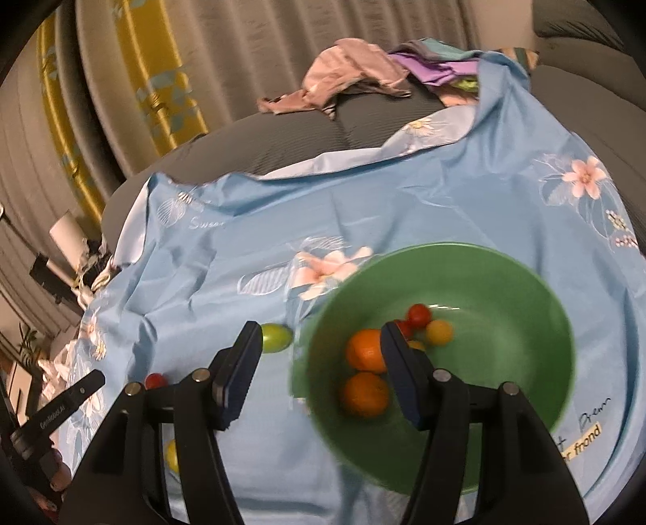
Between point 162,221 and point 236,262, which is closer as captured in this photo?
point 236,262

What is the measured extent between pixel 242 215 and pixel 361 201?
0.278m

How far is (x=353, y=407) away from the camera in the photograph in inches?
6.61

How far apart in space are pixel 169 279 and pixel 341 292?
391mm

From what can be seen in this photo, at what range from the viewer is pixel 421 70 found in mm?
418

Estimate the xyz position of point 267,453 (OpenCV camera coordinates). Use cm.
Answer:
(-5.2, 17.6, 17.8)

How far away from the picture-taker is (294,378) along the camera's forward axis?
0.165 meters

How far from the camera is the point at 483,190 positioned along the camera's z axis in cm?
39.5

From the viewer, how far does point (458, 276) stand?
216 millimetres

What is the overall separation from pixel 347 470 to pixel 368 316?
14.7 cm

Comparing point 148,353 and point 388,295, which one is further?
point 148,353

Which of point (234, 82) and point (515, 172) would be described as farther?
point (234, 82)

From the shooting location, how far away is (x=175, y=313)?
32.4 cm

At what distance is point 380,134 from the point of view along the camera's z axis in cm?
49.8

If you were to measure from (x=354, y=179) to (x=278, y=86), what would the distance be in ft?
2.032

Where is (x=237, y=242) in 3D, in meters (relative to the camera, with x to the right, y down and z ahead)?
(-0.165, -0.042, 0.453)

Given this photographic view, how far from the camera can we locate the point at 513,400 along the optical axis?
0.178ft
